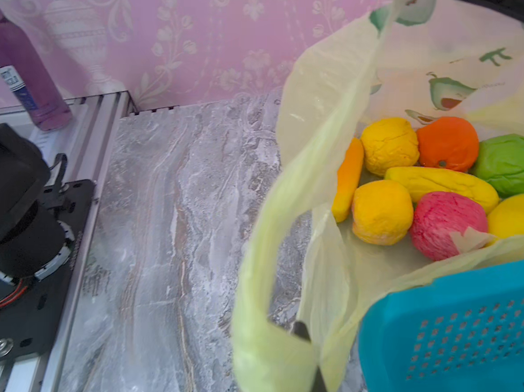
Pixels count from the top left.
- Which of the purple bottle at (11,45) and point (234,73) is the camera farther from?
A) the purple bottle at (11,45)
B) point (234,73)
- B
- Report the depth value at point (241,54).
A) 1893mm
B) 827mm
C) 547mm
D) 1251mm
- C
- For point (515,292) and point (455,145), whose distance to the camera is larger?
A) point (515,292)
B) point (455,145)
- B
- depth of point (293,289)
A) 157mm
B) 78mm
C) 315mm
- C
